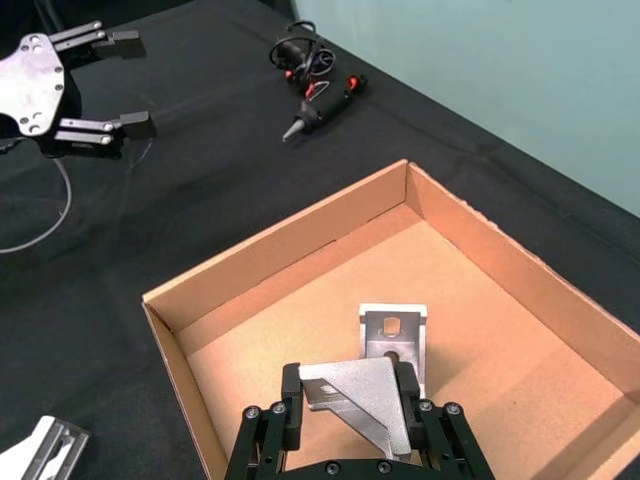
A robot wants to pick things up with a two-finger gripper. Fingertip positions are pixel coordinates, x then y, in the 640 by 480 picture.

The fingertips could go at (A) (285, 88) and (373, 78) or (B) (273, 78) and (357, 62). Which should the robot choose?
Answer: B

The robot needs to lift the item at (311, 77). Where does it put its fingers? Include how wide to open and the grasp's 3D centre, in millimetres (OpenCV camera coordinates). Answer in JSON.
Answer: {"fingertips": [[273, 79], [353, 60]], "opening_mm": 88, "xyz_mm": [-5, -180, 414]}

